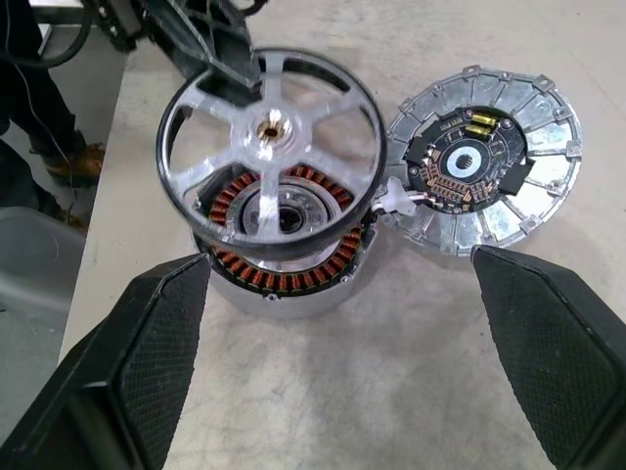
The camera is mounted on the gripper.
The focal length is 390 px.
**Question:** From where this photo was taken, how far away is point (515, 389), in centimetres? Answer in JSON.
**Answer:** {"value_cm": 8.0}

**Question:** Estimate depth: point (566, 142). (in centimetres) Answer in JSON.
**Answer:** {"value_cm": 15.8}

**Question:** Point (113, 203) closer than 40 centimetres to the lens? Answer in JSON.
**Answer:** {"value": true}

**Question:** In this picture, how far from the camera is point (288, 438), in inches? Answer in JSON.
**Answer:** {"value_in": 6.5}

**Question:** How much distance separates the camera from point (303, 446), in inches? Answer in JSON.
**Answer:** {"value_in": 6.4}

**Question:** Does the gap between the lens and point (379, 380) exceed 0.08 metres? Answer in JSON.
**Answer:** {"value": true}

